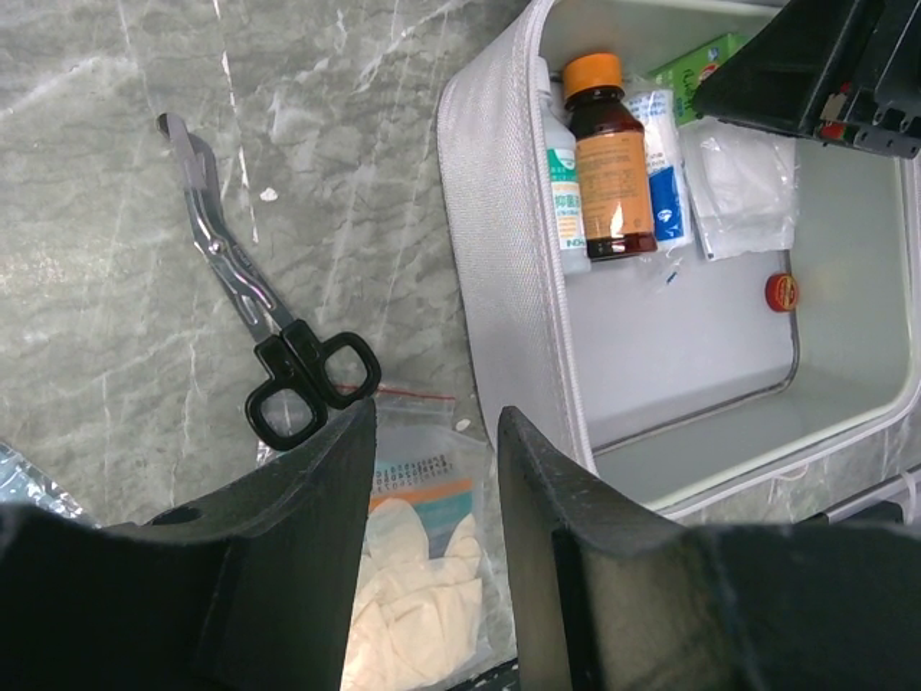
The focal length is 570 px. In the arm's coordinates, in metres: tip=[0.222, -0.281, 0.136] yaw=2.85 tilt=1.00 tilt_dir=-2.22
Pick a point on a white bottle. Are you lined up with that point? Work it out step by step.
White bottle: pixel (561, 143)
Spot straight below the gripper: (324, 393)
Gap right in the picture: about 0.091 m
Gap up in the picture: about 0.112 m
Picture right, in the arm's axes = (cos(yaw), sin(yaw)) = (cos(2.85), sin(2.85)) = (-0.958, 0.287)
Picture up, in the arm's axes = (-sin(yaw), cos(yaw)) = (-0.287, -0.958)
Move = gap right * picture right + gap up * picture up = 0.091 * (-0.958, 0.287) + 0.112 * (-0.287, -0.958) = (-0.119, -0.081) m
New position = tip + move = (0.222, -0.281) + (-0.119, -0.081) = (0.103, -0.362) m
Distance to move = sqrt((-0.119)^2 + (-0.081)^2) = 0.144 m
Lined up (within 0.02 m)? 0.144 >= 0.02, so no
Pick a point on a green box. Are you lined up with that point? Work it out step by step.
Green box: pixel (682, 75)
Spot straight below the gripper: (324, 393)
Gap right in the picture: about 0.176 m
Gap up in the picture: about 0.168 m
Picture right, in the arm's axes = (cos(yaw), sin(yaw)) = (cos(2.85), sin(2.85)) = (-0.958, 0.287)
Picture up, in the arm's axes = (-sin(yaw), cos(yaw)) = (-0.287, -0.958)
Move = gap right * picture right + gap up * picture up = 0.176 * (-0.958, 0.287) + 0.168 * (-0.287, -0.958) = (-0.217, -0.110) m
New position = tip + move = (0.222, -0.281) + (-0.217, -0.110) = (0.005, -0.391) m
Distance to move = sqrt((-0.217)^2 + (-0.110)^2) = 0.243 m
Lined up (within 0.02 m)? 0.243 >= 0.02, so no
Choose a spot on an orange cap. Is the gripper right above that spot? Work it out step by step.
Orange cap: pixel (596, 71)
Spot straight below the gripper: (324, 393)
Gap right in the picture: about 0.117 m
Gap up in the picture: about 0.155 m
Picture right, in the arm's axes = (cos(yaw), sin(yaw)) = (cos(2.85), sin(2.85)) = (-0.958, 0.287)
Picture up, in the arm's axes = (-sin(yaw), cos(yaw)) = (-0.287, -0.958)
Move = gap right * picture right + gap up * picture up = 0.117 * (-0.958, 0.287) + 0.155 * (-0.287, -0.958) = (-0.157, -0.115) m
New position = tip + move = (0.222, -0.281) + (-0.157, -0.115) = (0.065, -0.396) m
Distance to move = sqrt((-0.157)^2 + (-0.115)^2) = 0.195 m
Lined up (within 0.02 m)? 0.195 >= 0.02, so no
